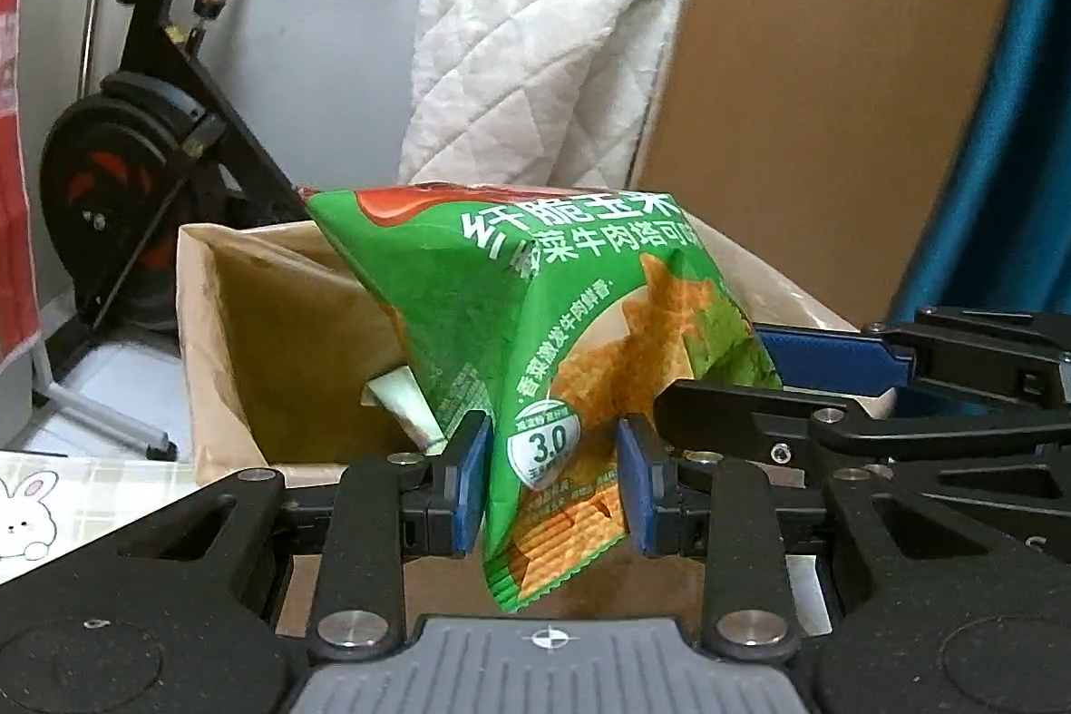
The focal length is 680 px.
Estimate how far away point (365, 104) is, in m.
1.26
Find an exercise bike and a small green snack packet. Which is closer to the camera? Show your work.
Exercise bike: pixel (145, 155), depth ≈ 100.3 cm
Small green snack packet: pixel (553, 311), depth ≈ 15.0 cm
Depths: 15.0 < 100.3
Answer: small green snack packet
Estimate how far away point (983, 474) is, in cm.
10.3
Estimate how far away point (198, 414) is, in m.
0.18
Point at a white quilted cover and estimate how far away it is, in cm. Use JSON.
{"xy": [538, 45], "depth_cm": 74.2}
